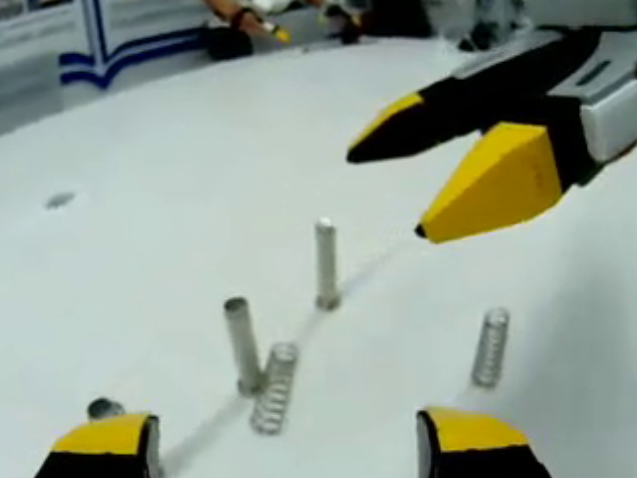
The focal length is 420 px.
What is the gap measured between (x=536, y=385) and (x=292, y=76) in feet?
2.946

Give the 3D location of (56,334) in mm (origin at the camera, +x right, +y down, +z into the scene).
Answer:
(-176, 68, 242)

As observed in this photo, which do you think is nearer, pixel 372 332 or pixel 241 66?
pixel 372 332

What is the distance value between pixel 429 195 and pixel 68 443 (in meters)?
0.364

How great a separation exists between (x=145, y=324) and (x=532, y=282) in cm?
26.7

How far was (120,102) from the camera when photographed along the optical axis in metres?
0.880

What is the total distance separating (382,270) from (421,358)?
3.35 inches

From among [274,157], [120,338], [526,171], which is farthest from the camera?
[274,157]

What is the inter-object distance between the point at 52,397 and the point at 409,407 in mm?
200

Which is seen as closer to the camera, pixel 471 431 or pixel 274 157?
pixel 471 431

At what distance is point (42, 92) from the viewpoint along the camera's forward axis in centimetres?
132.6

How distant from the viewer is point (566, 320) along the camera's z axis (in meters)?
0.236

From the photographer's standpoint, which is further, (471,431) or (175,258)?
(175,258)

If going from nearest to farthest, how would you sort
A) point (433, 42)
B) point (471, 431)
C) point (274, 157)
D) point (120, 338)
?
1. point (471, 431)
2. point (120, 338)
3. point (274, 157)
4. point (433, 42)

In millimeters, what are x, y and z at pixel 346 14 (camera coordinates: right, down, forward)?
(126, -888, 1506)

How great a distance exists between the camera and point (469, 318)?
24.9 cm

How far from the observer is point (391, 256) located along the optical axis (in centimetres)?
31.1

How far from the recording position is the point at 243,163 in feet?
1.568

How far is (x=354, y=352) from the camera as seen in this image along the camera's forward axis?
0.232m

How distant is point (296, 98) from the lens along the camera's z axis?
75.2cm

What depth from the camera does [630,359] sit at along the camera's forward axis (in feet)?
0.653

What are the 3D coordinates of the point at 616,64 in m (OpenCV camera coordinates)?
(0.110, -0.060, 0.115)

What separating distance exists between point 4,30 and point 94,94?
650 millimetres
